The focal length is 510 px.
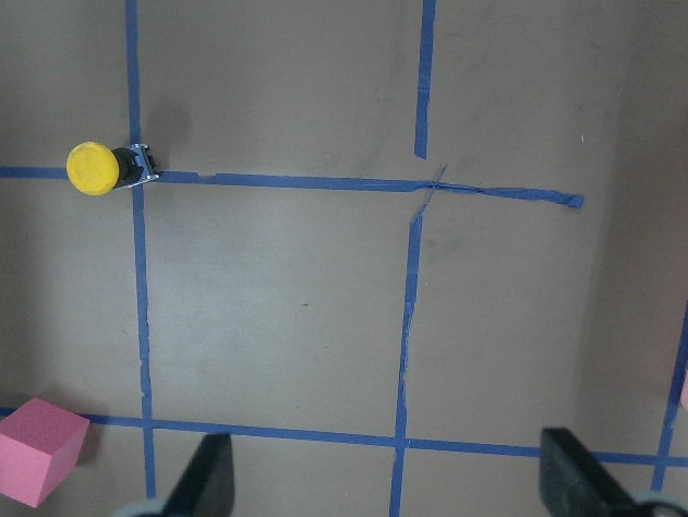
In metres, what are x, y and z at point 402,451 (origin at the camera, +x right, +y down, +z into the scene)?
(0.055, 0.179, 0.471)

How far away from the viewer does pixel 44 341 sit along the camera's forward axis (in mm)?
477

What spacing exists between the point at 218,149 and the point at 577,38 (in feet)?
0.983

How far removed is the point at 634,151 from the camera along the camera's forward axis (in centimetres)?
40.3

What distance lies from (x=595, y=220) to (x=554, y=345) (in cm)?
11.2

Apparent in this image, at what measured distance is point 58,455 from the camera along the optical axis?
0.446 m

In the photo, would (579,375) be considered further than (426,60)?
Yes

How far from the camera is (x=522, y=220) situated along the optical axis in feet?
1.381

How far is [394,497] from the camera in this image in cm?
48.1

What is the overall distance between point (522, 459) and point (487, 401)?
0.066 m

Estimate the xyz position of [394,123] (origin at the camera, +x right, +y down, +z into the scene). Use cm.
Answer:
(4.1, -11.0, 41.4)

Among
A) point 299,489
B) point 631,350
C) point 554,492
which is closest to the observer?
point 554,492

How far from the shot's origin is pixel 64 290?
0.465m

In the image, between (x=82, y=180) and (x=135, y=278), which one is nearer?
(x=82, y=180)

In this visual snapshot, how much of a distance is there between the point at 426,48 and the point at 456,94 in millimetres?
43

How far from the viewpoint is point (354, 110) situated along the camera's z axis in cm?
41.4

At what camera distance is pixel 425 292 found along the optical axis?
0.439m

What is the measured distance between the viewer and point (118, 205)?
17.55 inches

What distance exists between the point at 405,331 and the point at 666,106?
0.276 meters

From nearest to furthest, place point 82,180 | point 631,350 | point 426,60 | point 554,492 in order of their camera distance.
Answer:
point 554,492
point 82,180
point 426,60
point 631,350

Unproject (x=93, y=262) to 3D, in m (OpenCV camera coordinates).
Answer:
(-0.227, 0.003, 0.458)

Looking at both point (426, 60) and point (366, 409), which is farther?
point (366, 409)

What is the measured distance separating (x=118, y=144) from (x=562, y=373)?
0.434m
